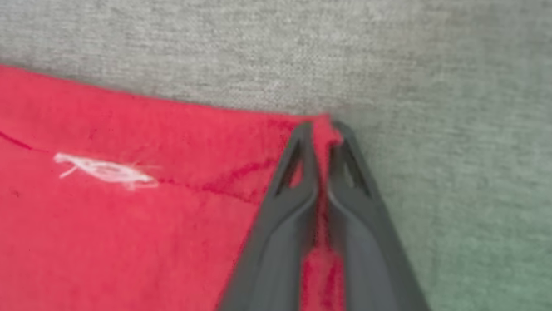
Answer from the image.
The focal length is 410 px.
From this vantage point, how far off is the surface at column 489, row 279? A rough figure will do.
9 cm.
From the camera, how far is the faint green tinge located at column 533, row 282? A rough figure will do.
Roughly 9 cm.
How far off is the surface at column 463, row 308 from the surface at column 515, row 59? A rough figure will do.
About 6 cm.
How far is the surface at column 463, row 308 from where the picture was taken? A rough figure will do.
Looks like 9 cm.
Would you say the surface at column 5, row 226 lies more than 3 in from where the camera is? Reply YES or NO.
YES.
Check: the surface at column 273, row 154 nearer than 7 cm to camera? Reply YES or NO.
NO.
